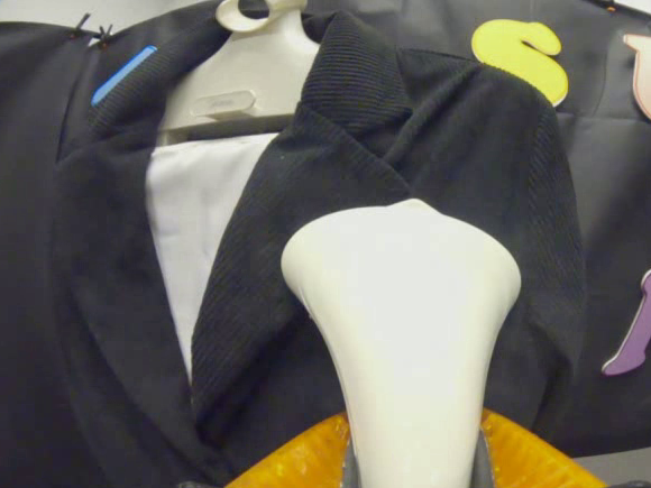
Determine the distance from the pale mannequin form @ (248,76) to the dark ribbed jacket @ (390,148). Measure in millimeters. 124 mm
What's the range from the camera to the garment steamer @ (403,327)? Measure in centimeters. 11.5 cm
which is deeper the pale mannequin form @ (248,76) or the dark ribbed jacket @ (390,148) the pale mannequin form
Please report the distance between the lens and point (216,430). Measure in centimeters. 17.9 cm
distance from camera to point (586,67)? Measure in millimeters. 500 mm
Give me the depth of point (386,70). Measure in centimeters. 17.8 cm
